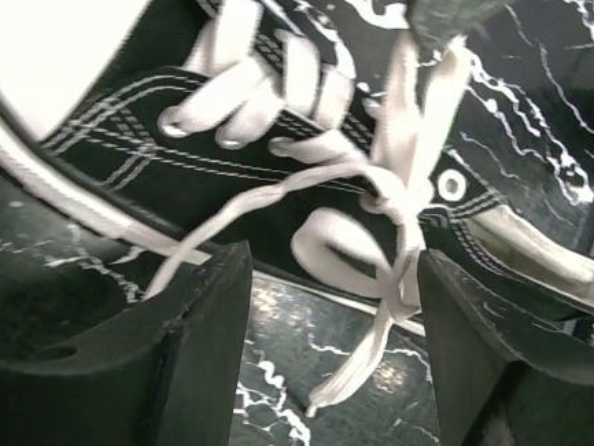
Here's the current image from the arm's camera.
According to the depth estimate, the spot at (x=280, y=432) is 216 mm from the camera.
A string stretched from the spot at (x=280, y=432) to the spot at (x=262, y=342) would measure 37 mm.
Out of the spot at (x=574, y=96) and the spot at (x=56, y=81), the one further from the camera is the spot at (x=574, y=96).
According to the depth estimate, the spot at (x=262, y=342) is 211 mm from the camera.
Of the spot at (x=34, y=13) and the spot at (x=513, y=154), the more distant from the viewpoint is the spot at (x=513, y=154).
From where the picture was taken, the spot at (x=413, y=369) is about 248 mm away.
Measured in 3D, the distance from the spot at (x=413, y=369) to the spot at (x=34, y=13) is 204 mm.
